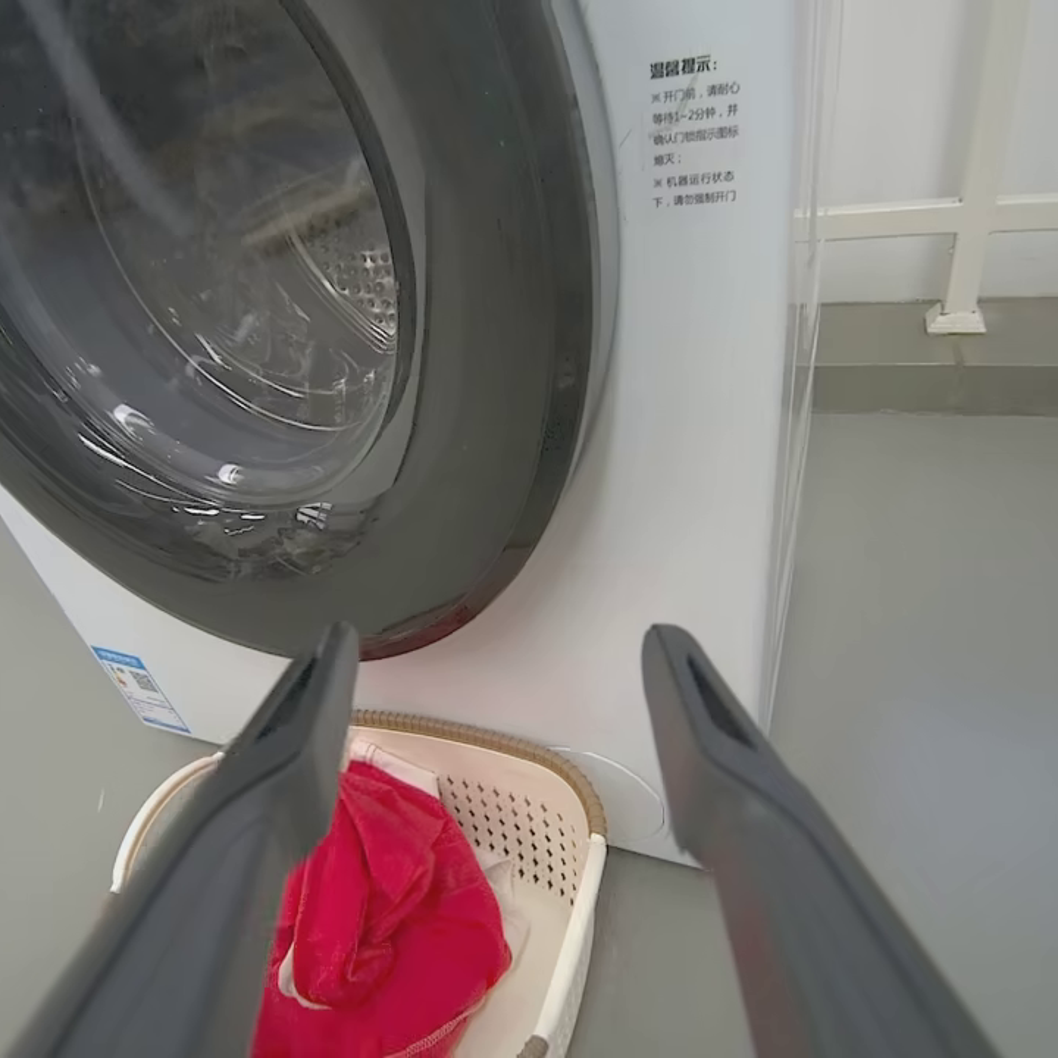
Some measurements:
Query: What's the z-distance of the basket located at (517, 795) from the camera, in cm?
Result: Approximately 47.3 centimetres.
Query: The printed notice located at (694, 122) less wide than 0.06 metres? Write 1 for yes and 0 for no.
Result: 1
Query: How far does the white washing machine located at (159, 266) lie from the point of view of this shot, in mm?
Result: Approximately 447 millimetres.
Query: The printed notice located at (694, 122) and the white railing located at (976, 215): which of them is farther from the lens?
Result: The white railing.
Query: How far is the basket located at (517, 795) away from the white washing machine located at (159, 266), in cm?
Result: Approximately 40.7 centimetres.
